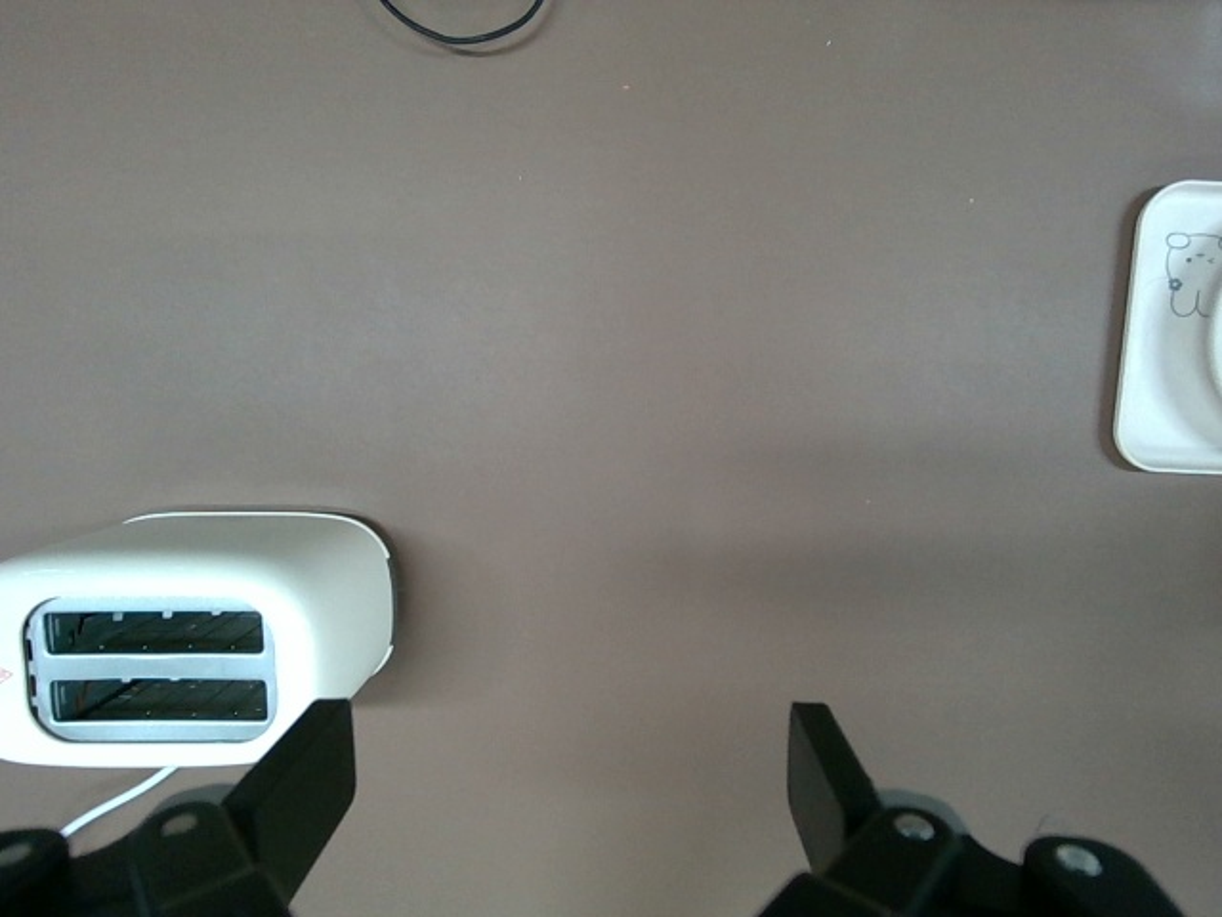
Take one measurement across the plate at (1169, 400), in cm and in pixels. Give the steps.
Actual size ~ 21.7 cm
Edge pixels: (1167, 188), (1167, 470)
Size in pixels = 470 - 188 = 282 px
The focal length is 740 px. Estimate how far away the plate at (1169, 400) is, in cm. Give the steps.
Depth = focal length * actual size / size in pixels = 740 * 21.7 / 282 = 56.9 cm
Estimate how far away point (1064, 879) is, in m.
0.092
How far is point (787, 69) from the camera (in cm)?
55.3
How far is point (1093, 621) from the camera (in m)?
0.596
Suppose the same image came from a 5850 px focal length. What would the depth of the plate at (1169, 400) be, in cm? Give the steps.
Depth = focal length * actual size / size in pixels = 5850 * 21.7 / 282 = 450.2 cm
